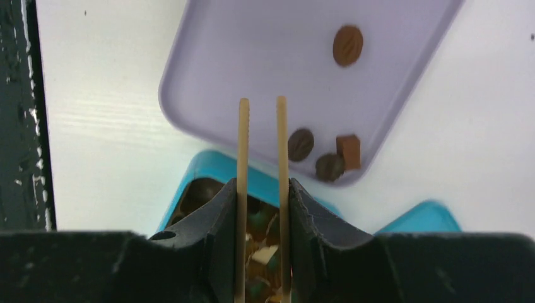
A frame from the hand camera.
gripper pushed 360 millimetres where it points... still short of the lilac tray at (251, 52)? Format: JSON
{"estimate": false}

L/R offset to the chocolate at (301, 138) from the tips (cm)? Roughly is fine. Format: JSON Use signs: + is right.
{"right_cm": 4}

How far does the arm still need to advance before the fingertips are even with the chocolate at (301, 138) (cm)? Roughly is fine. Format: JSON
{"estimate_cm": 10}

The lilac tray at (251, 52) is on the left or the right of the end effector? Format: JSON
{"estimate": "left"}

